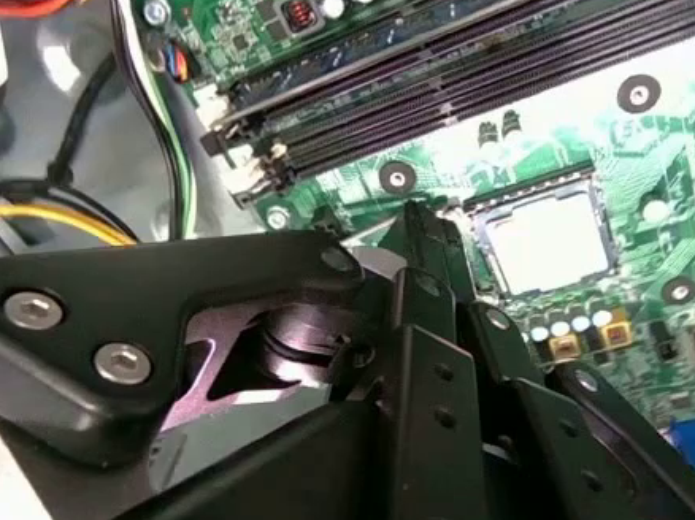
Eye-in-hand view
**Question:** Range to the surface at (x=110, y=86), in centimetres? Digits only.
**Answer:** 20.9

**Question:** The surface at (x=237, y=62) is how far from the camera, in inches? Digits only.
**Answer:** 7.4

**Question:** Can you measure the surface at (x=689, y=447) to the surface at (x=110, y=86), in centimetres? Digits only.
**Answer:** 25.0

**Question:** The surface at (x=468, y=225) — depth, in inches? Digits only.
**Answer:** 8.1

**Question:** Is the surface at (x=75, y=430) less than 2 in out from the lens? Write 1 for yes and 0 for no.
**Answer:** 0

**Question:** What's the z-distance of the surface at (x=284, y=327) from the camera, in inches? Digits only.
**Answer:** 4.4

